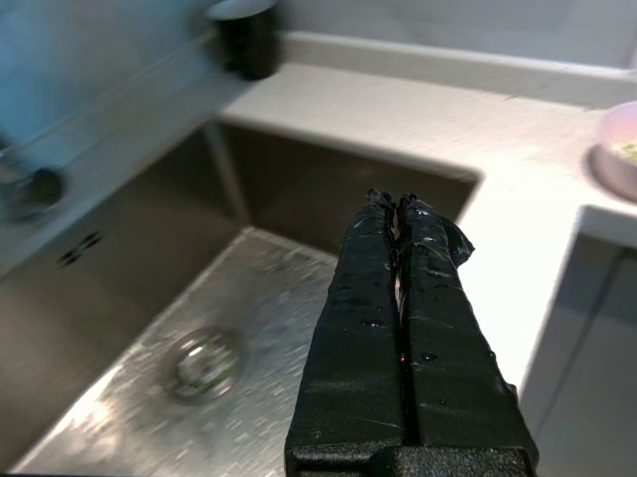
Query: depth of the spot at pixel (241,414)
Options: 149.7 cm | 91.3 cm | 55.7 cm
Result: 55.7 cm
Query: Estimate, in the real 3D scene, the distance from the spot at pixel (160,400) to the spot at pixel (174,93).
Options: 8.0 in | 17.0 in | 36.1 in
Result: 17.0 in
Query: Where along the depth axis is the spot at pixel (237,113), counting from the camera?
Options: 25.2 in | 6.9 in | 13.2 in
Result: 25.2 in
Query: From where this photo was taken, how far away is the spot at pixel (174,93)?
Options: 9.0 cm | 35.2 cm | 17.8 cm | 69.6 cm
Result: 69.6 cm
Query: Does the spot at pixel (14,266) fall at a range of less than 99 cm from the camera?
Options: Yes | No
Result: Yes
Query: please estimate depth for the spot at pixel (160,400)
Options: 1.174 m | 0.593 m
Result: 0.593 m
